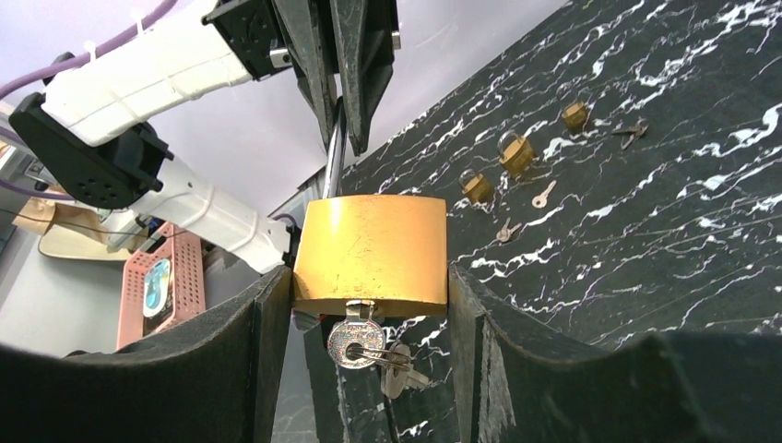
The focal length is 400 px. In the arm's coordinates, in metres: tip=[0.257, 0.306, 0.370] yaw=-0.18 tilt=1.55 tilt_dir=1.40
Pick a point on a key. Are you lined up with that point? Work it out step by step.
Key: pixel (349, 343)
Going straight down, the gripper lands at: (370, 272)
Offset right in the picture ≈ -0.005 m
Offset up in the picture ≈ -0.028 m
Picture right, in the arm's axes = (cos(yaw), sin(yaw)) = (cos(-0.18), sin(-0.18)) = (0.984, -0.179)
Picture up, in the arm's axes = (-sin(yaw), cos(yaw)) = (0.179, 0.984)
Move = offset right * picture right + offset up * picture up = -0.005 * (0.984, -0.179) + (-0.028) * (0.179, 0.984) = (-0.010, -0.027) m
New position = tip + move = (0.257, 0.306) + (-0.010, -0.027) = (0.247, 0.279) m
Distance to move = sqrt((-0.010)^2 + (-0.027)^2) = 0.029 m
Lined up (within 0.02 m)? 0.029 >= 0.02, so no
